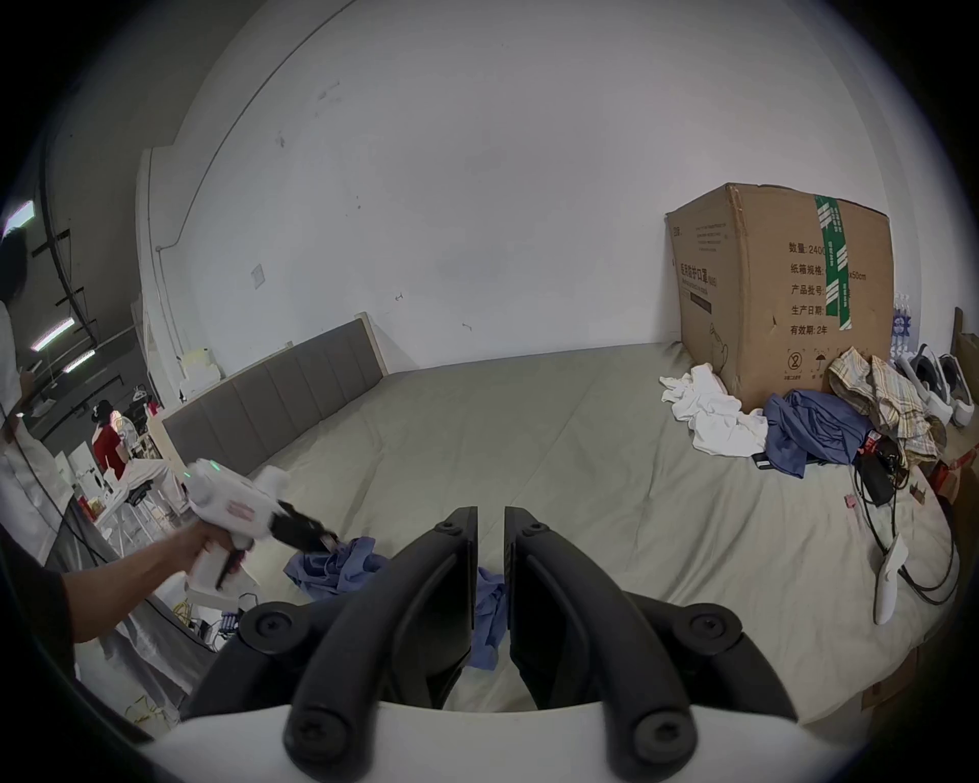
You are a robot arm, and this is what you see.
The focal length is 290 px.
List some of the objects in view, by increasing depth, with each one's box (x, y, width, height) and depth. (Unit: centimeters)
- white cloth: [659, 363, 109, 93], 52.9 cm
- grey headboard: [163, 316, 222, 160], 83.6 cm

